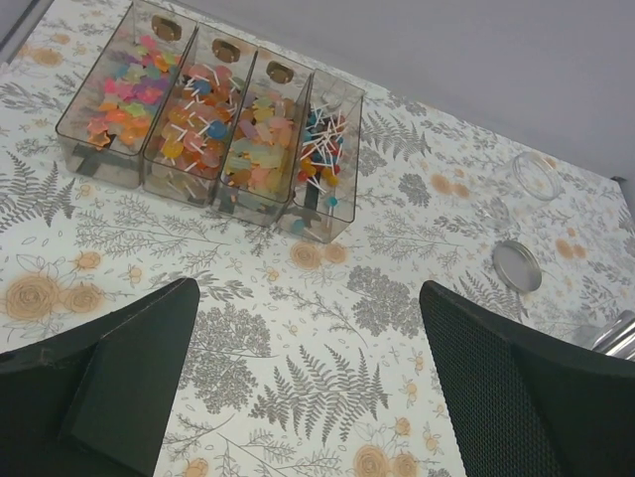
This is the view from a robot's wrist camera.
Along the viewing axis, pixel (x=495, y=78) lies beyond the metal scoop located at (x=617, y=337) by one hundred twenty-six millimetres.
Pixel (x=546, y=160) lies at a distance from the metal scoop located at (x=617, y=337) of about three hundred eighty-four millimetres.
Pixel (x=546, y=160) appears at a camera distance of seven hundred eighty-nine millimetres.
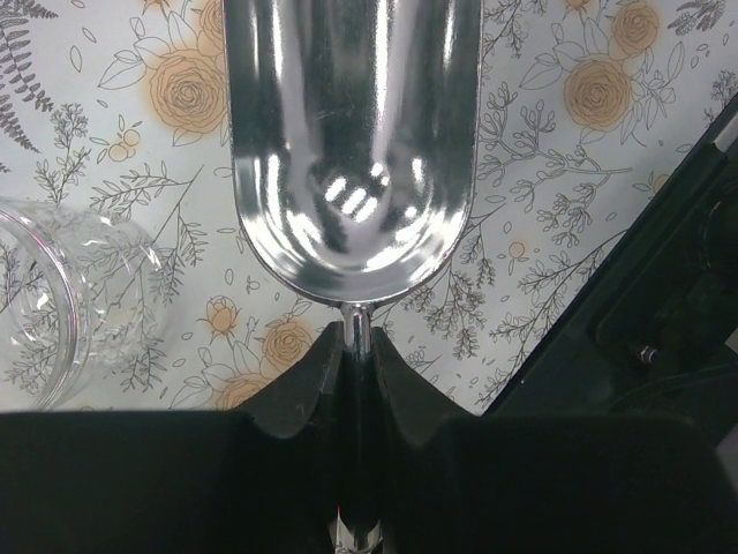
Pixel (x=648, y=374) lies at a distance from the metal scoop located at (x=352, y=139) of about two hundred forty-three millimetres.
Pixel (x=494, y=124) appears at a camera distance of two hundred forty-six millimetres.
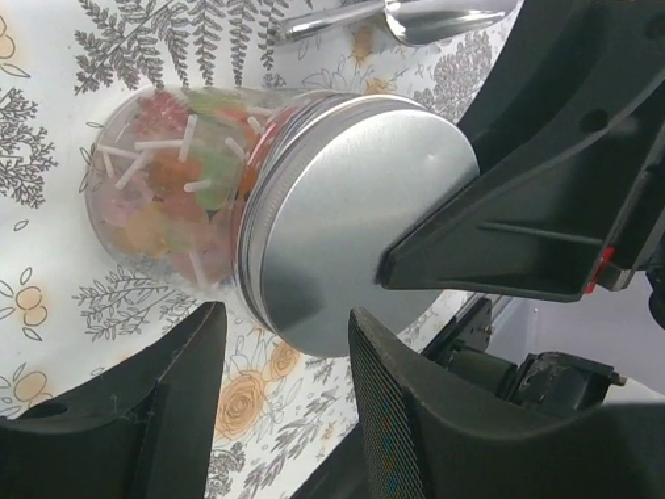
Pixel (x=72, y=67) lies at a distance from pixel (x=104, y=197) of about forty-eight millimetres.
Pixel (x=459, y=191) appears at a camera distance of one hundred seventy-one millimetres.
